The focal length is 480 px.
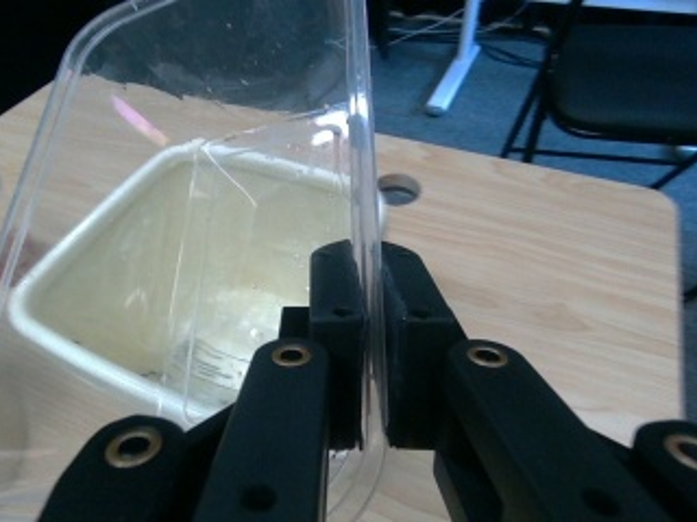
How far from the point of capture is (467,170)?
0.51 meters

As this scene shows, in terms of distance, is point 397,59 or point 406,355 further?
point 397,59

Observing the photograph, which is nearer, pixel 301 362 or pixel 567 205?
pixel 301 362

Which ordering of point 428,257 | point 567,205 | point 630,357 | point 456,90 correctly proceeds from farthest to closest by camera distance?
point 456,90 → point 567,205 → point 428,257 → point 630,357

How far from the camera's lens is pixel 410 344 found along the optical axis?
0.08 m

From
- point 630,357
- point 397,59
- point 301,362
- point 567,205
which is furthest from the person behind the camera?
point 397,59

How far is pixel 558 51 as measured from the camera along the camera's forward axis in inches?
39.52

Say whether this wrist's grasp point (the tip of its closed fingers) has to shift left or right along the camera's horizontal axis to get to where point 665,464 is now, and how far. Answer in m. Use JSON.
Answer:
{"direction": "right", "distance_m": 0.035}

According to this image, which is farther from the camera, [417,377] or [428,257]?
[428,257]

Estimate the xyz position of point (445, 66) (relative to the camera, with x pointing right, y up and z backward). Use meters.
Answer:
(0.375, 0.763, -1.880)

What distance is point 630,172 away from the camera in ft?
4.55

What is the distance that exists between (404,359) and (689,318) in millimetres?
1276

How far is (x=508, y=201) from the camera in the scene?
1.552ft

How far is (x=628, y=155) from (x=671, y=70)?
51.9 cm

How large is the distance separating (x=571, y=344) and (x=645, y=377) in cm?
5.0

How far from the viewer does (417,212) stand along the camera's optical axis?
18.41 inches

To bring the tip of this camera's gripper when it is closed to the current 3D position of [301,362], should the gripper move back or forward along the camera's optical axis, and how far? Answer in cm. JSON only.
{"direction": "back", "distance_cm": 4.3}

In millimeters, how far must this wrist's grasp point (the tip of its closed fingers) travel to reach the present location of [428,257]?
323

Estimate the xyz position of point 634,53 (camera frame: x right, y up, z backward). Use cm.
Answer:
(56.9, 41.6, -98.4)

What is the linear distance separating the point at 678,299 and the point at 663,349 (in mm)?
55

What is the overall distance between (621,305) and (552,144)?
1213 millimetres

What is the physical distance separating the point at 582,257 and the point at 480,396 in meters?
0.41

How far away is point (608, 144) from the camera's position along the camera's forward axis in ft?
4.76

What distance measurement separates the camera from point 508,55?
188.4 centimetres

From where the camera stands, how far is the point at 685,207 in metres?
1.33

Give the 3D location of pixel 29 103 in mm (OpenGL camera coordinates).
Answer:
(-449, 223, -629)

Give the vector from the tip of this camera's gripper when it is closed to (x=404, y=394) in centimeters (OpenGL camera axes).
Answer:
(0.9, -1.6, 3.3)
